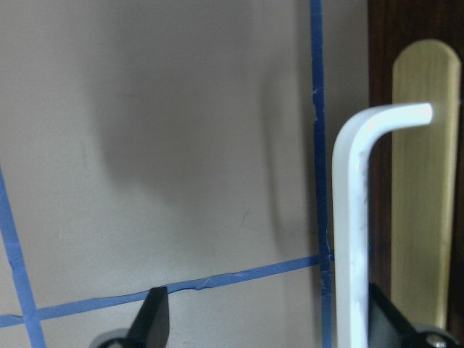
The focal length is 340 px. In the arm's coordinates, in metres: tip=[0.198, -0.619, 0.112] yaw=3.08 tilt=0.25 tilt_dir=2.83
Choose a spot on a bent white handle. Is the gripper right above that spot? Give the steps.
Bent white handle: pixel (349, 217)
Spot straight below the gripper: (216, 222)
Offset right in the picture ≈ 0.035 m
Offset up in the picture ≈ 0.041 m
Picture right, in the arm's axes = (cos(yaw), sin(yaw)) = (cos(3.08), sin(3.08)) = (-0.998, 0.062)
Picture up, in the arm's axes = (-sin(yaw), cos(yaw)) = (-0.062, -0.998)
Move = offset right × picture right + offset up × picture up = 0.035 × (-0.998, 0.062) + 0.041 × (-0.062, -0.998) = (-0.037, -0.039) m
New position = tip + move = (0.198, -0.619) + (-0.037, -0.039) = (0.161, -0.658) m
Distance to move = √((-0.037)² + (-0.039)²) = 0.054 m
Lined up (within 0.02 m)? 0.054 ≥ 0.02, so no
